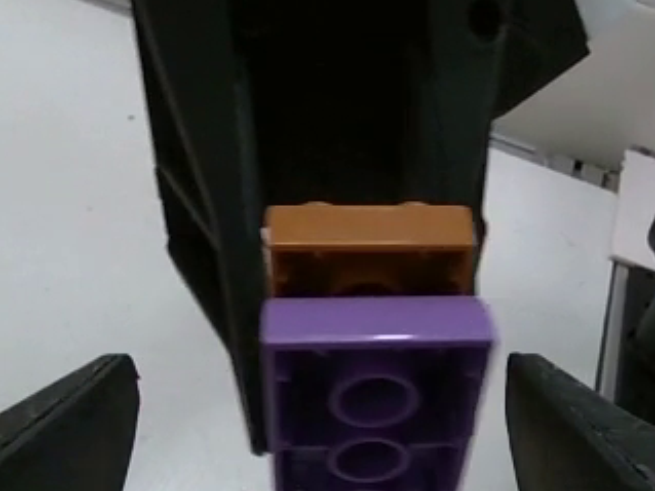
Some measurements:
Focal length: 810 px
Estimate how far from the lens the surface at [21, 206] is.
1. 0.571 m
2. 0.842 m
Answer: 1.
Between the surface at [602, 101] and the surface at [352, 477], which is further from where the shot was taken?
1. the surface at [352, 477]
2. the surface at [602, 101]
Answer: 2.
Looking at this photo, what's the depth of the surface at [495, 179]?
1. 1.293 m
2. 0.723 m
Answer: 2.
Depth of the surface at [479, 479] from the viewer?
1. 0.460 m
2. 0.293 m
Answer: 1.
What's the depth to the surface at [551, 372]?
1. 0.089 m
2. 0.127 m
Answer: 2.
From the camera, how far is the surface at [138, 95]?
1. 0.714 m
2. 0.348 m
Answer: 1.
